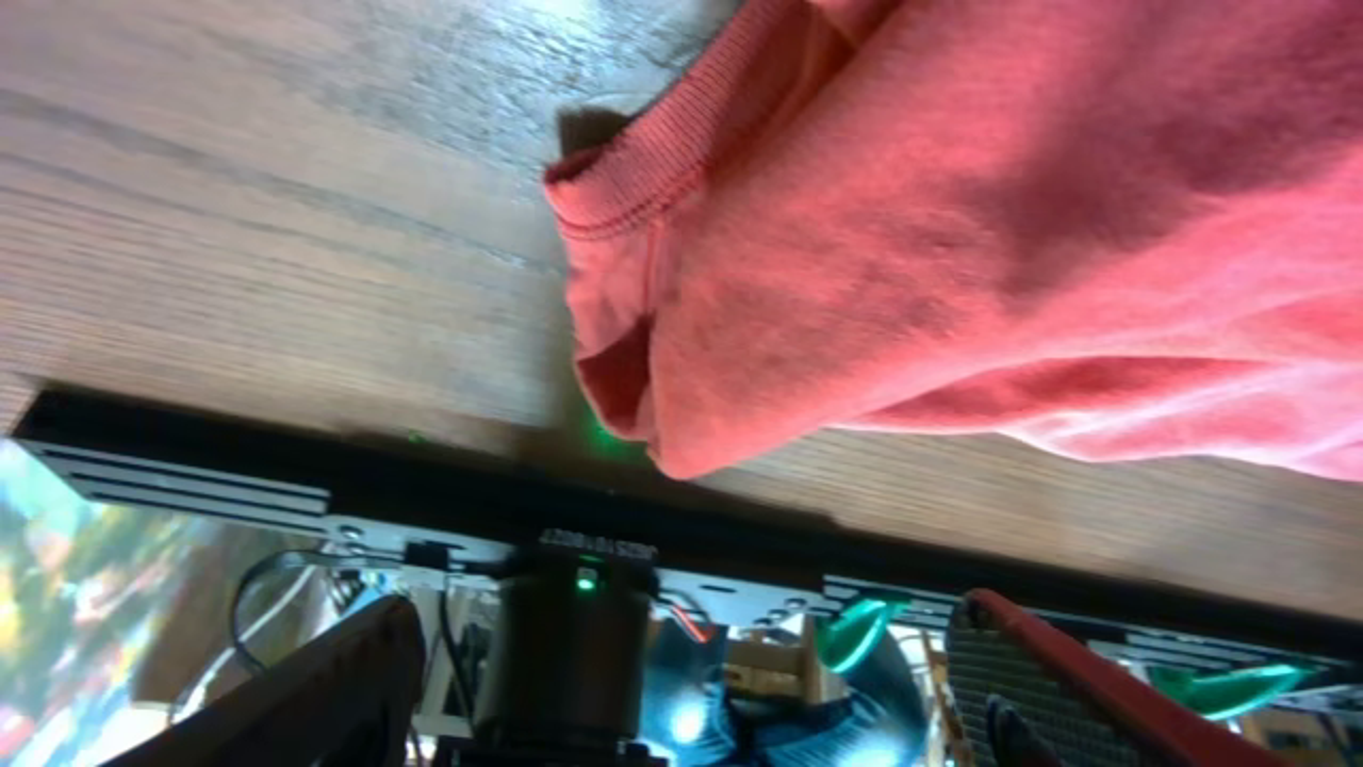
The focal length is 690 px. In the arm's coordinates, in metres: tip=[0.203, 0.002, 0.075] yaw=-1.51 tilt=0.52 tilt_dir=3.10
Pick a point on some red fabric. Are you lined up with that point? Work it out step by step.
Red fabric: pixel (967, 216)
Where the gripper would land: (700, 330)
Offset right in the image: about 0.036 m
Offset up in the image: about 0.032 m
Image right, in the arm's axes = (cos(yaw), sin(yaw)) = (cos(-1.51), sin(-1.51)) = (0.061, -0.998)
Image up, in the arm's axes = (-sin(yaw), cos(yaw)) = (0.998, 0.061)
Move = offset right * image right + offset up * image up = 0.036 * (0.061, -0.998) + 0.032 * (0.998, 0.061) = (0.034, -0.034) m
Target = tip + move = (0.203, 0.002) + (0.034, -0.034) = (0.237, -0.032) m
Distance to move = sqrt(0.034^2 + (-0.034)^2) = 0.048 m
Lined up (within 0.02 m)? 0.048 >= 0.02, so no
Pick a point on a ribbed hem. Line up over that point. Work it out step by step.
Ribbed hem: pixel (618, 182)
Where the gripper would land: (700, 330)
Offset right in the image: about -0.019 m
Offset up in the image: about 0.007 m
Image right, in the arm's axes = (cos(yaw), sin(yaw)) = (cos(-1.51), sin(-1.51)) = (0.061, -0.998)
Image up, in the arm's axes = (-sin(yaw), cos(yaw)) = (0.998, 0.061)
Move = offset right * image right + offset up * image up = -0.019 * (0.061, -0.998) + 0.007 * (0.998, 0.061) = (0.006, 0.019) m
Target = tip + move = (0.203, 0.002) + (0.006, 0.019) = (0.209, 0.021) m
Distance to move = sqrt(0.006^2 + 0.019^2) = 0.01992 m
Lined up to begin with (within 0.02 m)? 0.01992 < 0.02, so yes
